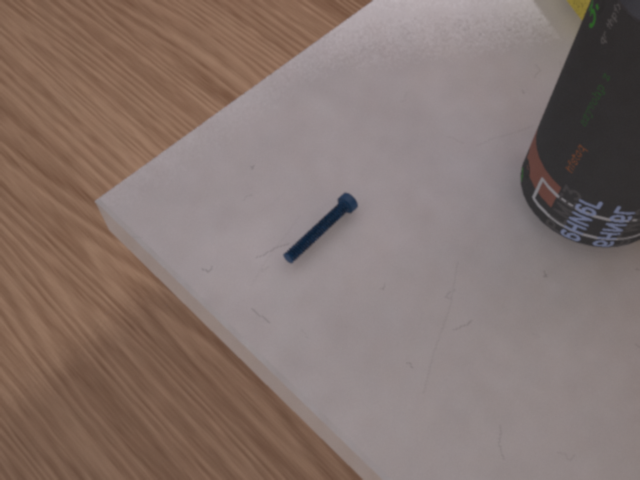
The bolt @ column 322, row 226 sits 306 mm from the camera.
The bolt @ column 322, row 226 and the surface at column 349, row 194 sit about 20 mm from each other.
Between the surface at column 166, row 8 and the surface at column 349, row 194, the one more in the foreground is the surface at column 349, row 194.
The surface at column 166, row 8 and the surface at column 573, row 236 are 1189 mm apart.
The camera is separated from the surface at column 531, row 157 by 304 mm.
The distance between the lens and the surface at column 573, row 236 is 302 mm.
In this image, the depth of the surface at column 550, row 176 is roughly 289 mm.
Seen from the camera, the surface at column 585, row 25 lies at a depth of 243 mm.
